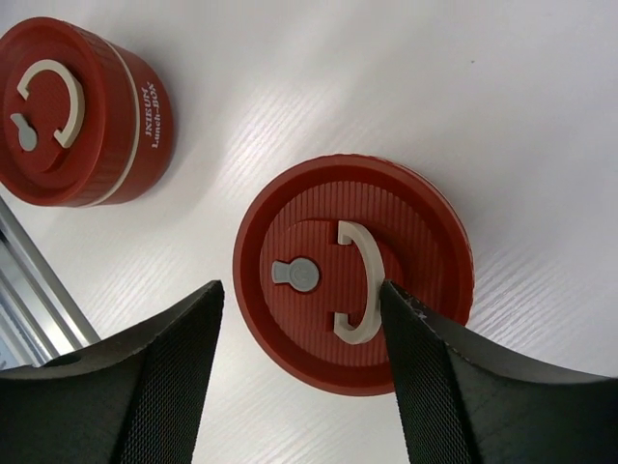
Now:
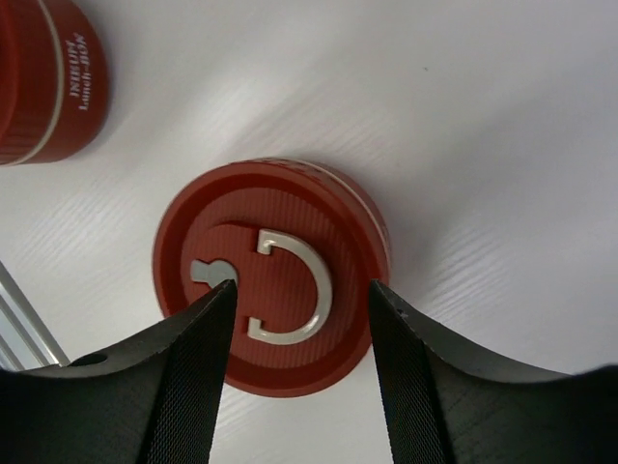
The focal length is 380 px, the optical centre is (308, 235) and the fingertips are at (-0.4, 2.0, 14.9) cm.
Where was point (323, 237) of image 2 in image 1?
[401, 221]
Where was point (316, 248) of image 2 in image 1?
[394, 234]
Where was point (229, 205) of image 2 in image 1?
[305, 203]
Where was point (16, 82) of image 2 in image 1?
[104, 124]
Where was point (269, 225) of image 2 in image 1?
[347, 216]
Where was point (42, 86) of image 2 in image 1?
[123, 126]
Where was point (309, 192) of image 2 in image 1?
[385, 176]
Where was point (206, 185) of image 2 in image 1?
[283, 184]
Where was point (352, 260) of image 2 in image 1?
[434, 238]
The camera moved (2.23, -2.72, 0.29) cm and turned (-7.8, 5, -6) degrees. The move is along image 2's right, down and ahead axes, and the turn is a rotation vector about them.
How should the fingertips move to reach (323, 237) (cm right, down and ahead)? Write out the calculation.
Match in image 1: (401, 221)
Lens distortion: small
Without the rotation = (401, 221) rotated by (7.8, -5, 6) degrees = (371, 177)
Shift in y = 177 - 237 = -60 px
Pixels from centre = 177 - 235 = -58 px
Depth = (focal length · move down - pixels from centre · move ahead) / shift = (380 · (-2.72) - (-58) · 0.29) / (-60) = (-1033.6 - (-16.82)) / (-60) = -1016.78 / (-60) = 16.9 cm
Right of the camera = (x - centre x) · depth / focal length = (323 - 308) · 16.9 / 380 = 0.7 cm
Down from the camera = (y - centre y) · depth / focal length = (237 - 235) · 16.9 / 380 = 0.1 cm
Offset = (right, down, depth) - fingertips = (0.7, 0.1, 16.9) - (-0.4, 2.0, 14.9) = (1.1, -1.9, 2.0) cm
Would the fingertips close on that exact spot? no
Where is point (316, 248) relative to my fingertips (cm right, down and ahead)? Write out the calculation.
Match in image 1: (394, 234)
Lens distortion: small
Without the rotation = (394, 234) rotated by (7.8, -5, 6) degrees = (363, 190)
Shift in y = 190 - 248 = -58 px
Pixels from centre = 190 - 235 = -45 px
Depth = (focal length · move down - pixels from centre · move ahead) / shift = (380 · (-2.72) - (-45) · 0.29) / (-58) = (-1033.6 - (-13.05)) / (-58) = -1020.55 / (-58) = 17.6 cm
Right of the camera = (x - centre x) · depth / focal length = (316 - 308) · 17.6 / 380 = 0.4 cm
Down from the camera = (y - centre y) · depth / focal length = (248 - 235) · 17.6 / 380 = 0.6 cm
Offset = (right, down, depth) - fingertips = (0.4, 0.6, 17.6) - (-0.4, 2.0, 14.9) = (0.8, -1.4, 2.7) cm
Would the fingertips close on that exact spot? no
